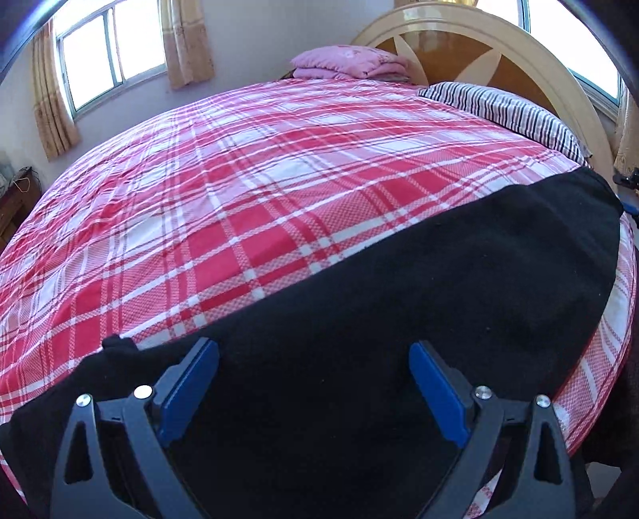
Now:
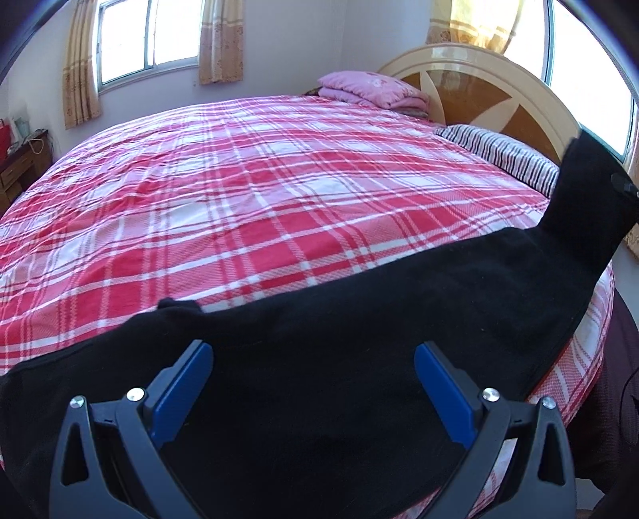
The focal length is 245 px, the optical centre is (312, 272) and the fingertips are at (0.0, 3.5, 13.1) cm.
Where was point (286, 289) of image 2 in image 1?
[229, 307]
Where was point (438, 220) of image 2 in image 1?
[422, 187]
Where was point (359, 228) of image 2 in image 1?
[318, 215]
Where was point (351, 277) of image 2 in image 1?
[307, 280]
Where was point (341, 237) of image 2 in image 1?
[295, 230]
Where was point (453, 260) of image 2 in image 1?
[443, 238]
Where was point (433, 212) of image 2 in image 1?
[416, 178]
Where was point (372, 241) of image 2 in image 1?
[336, 228]
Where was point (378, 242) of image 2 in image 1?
[344, 228]
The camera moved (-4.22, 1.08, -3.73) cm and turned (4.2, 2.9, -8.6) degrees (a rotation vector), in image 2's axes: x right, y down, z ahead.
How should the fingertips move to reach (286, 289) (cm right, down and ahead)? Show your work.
Same point in image 1: (229, 307)
Lens distortion: small
Corrected for the turn = (229, 307) rotated by (-4.2, -2.9, 8.6) degrees = (208, 312)
Parallax in x = 208 - 286 = -78 px
Pixels from centre = 208 - 312 = -104 px
Depth = (focal length × move right - pixels from centre × move ahead) / parallax = (245 × (-4.22) - (-104) × (-3.73)) / (-78) = (-1033.9 - 387.92) / (-78) = -1421.82 / (-78) = 18.2 cm
Right of the camera = (x - centre x) × depth / focal length = (286 - 312) × 18.2 / 245 = -1.9 cm
Down from the camera = (y - centre y) × depth / focal length = (289 - 272) × 18.2 / 245 = 1.3 cm
From the fingertips = (right, down, depth) - fingertips = (-1.9, 1.3, 18.2) - (0.0, 3.5, 13.1) = (-1.9, -2.2, 5.1) cm
Would the fingertips close on that exact spot? no
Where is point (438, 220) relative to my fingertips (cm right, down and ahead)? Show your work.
Same point in image 1: (422, 187)
Lens distortion: too large to triangulate
Depth by eye ≈ 25.1 cm
Right of the camera ≈ 14.5 cm
Down from the camera ≈ -6.0 cm
From the fingertips = (right, down, depth) - fingertips = (14.5, -6.0, 25.1) - (0.0, 3.5, 13.1) = (14.5, -9.5, 12.0) cm
Would the fingertips close on that exact spot? no
